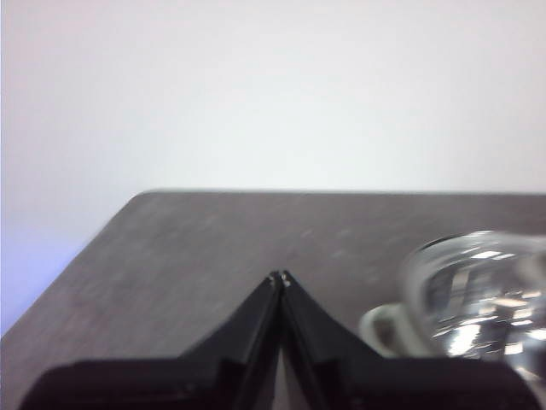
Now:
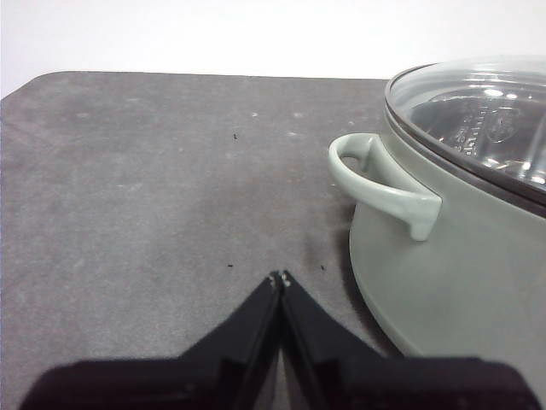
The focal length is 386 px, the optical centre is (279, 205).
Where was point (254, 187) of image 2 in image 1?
hidden
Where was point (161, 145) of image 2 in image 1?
[233, 266]
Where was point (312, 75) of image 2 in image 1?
[356, 189]
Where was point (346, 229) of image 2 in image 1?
hidden
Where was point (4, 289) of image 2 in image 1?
hidden
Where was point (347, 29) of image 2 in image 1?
[386, 154]
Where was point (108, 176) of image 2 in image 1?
[195, 297]
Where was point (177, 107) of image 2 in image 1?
[244, 226]
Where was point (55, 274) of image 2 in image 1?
hidden
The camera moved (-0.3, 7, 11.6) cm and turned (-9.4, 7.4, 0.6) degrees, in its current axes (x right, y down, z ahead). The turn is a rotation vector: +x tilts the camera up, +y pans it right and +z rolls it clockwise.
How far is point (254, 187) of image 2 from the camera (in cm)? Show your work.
Match in image 1: hidden, so can't triangulate
Estimated depth ≈ 40.2 cm
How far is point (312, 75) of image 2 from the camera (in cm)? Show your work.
Match in image 1: (356, 189)
Lens distortion: small
Corrected for the turn = (356, 189) rotated by (9.4, -7.4, -0.6) degrees = (306, 125)
Parallax in y = 125 - 75 = 50 px
Pixels from centre = 125 - 205 = -80 px
Depth = (focal length * move down - pixels from centre * move ahead) / parallax = (386 * 7 - (-80) * 11.6) / 50 = (2702 - (-928)) / 50 = 3630 / 50 = 72.6 cm
